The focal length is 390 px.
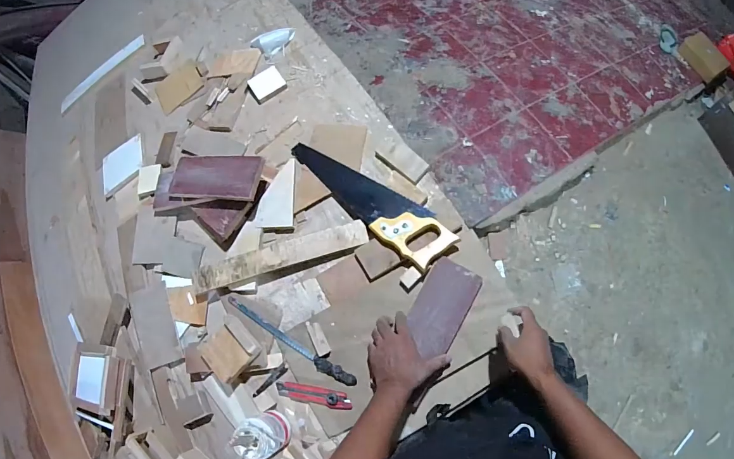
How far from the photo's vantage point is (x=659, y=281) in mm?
1351

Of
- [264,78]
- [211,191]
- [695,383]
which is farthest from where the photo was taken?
[695,383]

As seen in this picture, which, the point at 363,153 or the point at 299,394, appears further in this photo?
the point at 363,153

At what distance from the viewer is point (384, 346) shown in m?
0.641

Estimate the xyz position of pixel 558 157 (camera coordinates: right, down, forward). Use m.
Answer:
(0.759, -0.317, 1.424)

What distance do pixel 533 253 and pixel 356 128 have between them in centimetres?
92.7

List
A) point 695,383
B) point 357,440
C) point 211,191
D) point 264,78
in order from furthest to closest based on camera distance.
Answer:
point 695,383, point 264,78, point 211,191, point 357,440

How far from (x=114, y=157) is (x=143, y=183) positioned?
200mm

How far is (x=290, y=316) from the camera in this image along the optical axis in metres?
0.767

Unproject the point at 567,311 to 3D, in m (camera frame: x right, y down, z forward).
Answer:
(0.782, 0.305, 1.360)

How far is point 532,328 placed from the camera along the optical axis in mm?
580

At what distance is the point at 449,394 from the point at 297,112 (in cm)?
71.6

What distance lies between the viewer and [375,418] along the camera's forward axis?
50.5 cm

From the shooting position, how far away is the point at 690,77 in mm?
1438

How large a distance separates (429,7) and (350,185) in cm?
140.6

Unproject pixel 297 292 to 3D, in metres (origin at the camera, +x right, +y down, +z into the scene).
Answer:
(-0.143, 0.125, 0.780)

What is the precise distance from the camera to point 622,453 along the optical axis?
36.8 cm

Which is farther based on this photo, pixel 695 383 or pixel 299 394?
pixel 695 383

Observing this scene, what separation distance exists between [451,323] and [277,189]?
1.500 ft

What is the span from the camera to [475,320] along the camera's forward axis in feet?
2.311

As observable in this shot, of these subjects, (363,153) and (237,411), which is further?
(363,153)

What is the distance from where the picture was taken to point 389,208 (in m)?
0.781

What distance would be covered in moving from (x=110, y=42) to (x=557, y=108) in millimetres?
1816
